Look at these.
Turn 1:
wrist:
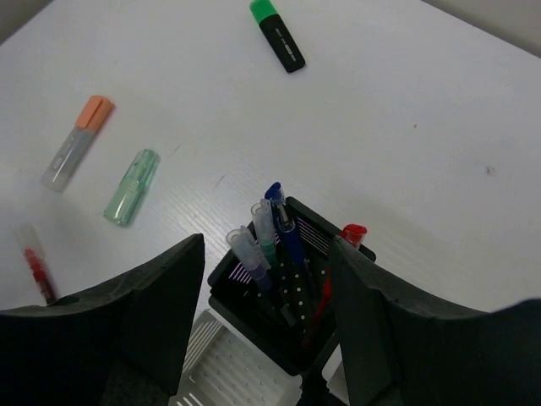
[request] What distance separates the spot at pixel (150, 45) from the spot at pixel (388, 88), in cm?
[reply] 29.4 cm.
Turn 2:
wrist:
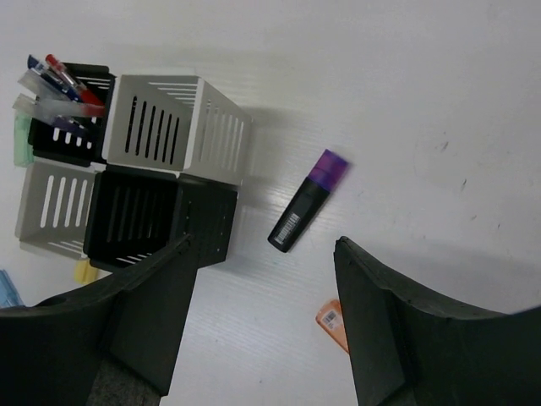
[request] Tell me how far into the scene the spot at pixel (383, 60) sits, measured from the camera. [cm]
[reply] 31.0 cm.
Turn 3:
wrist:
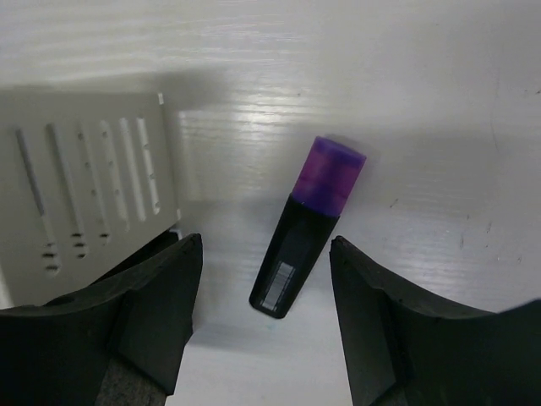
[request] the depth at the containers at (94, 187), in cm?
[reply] 13.3 cm.
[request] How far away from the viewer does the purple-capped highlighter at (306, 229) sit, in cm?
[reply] 16.6 cm.
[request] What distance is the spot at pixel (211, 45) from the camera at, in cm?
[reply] 16.5 cm.
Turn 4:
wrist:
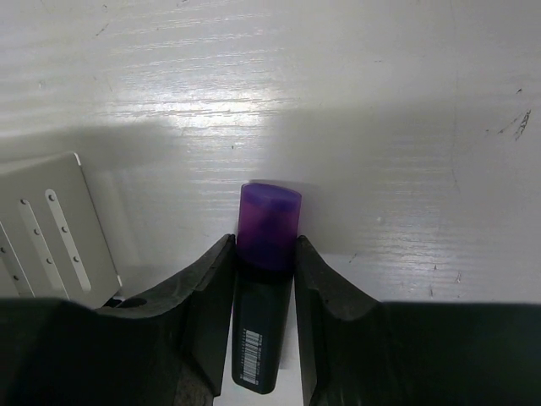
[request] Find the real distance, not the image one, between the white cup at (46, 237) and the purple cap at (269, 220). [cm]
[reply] 9.2 cm.
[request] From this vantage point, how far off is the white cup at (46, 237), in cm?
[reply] 13.5 cm.
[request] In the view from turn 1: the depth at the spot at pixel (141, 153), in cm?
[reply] 35.4 cm.
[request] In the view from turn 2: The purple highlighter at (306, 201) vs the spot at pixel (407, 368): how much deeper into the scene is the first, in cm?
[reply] 24.3 cm.
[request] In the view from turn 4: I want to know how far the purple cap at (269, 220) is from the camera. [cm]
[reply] 13.2 cm.
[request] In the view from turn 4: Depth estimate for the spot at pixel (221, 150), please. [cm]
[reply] 14.2 cm.
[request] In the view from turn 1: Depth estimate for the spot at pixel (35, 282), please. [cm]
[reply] 33.1 cm.
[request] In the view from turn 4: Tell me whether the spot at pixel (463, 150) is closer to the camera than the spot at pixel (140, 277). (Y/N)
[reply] Y.
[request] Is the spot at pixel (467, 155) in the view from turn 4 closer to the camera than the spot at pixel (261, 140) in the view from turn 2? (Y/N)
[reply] Y.
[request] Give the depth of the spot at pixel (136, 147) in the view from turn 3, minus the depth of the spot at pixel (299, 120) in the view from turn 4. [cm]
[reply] 2.6 cm.
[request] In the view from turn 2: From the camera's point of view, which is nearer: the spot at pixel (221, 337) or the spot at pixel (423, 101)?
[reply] The spot at pixel (423, 101).
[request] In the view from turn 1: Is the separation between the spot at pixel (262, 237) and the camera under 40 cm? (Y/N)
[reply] Y.
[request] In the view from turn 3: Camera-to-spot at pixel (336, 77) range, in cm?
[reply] 15.7 cm.
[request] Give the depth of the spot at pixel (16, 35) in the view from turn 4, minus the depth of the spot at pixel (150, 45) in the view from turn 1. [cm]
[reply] -27.3 cm.
